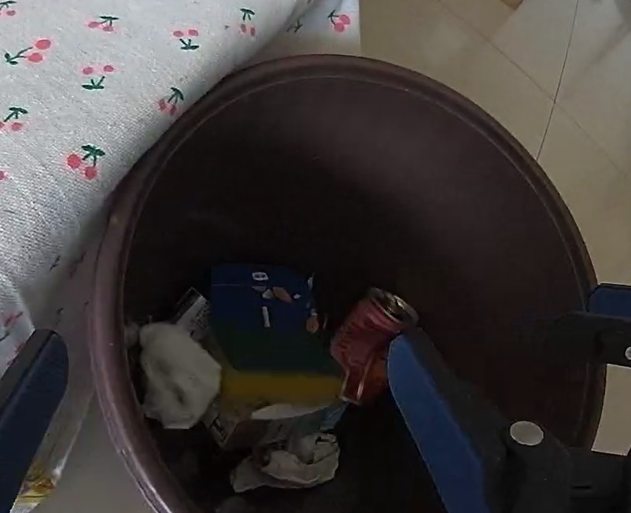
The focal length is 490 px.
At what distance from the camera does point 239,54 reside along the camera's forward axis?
18.4cm

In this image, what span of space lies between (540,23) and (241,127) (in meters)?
1.13

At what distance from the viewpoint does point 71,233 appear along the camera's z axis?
0.442 ft

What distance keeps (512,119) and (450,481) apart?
2.641 feet

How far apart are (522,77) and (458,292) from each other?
0.71 meters

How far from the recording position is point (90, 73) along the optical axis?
0.14 m

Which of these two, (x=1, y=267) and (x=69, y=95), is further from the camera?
(x=69, y=95)

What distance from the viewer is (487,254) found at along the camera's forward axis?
0.30 meters

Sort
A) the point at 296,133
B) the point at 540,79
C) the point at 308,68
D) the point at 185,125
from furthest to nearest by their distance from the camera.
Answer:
the point at 540,79, the point at 296,133, the point at 308,68, the point at 185,125

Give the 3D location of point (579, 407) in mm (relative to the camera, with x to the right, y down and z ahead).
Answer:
(145, 83, 225)

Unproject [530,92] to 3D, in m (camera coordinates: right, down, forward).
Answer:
(0.430, -0.301, 0.835)

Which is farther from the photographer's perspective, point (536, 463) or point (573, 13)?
point (573, 13)

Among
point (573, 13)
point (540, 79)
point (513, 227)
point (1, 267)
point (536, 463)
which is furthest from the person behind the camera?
point (573, 13)

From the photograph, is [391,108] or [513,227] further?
[513,227]

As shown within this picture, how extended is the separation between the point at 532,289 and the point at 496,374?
60 millimetres

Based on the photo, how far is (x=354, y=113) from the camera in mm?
254

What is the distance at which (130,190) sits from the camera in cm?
15.5

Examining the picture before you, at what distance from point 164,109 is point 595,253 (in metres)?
0.78

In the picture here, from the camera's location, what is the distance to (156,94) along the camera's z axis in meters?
0.15

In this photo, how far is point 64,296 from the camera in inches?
5.85

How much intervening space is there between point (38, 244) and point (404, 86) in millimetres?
196

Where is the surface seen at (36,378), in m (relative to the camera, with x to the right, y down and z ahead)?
(-0.055, 0.027, 0.084)

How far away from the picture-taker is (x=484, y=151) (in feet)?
0.87
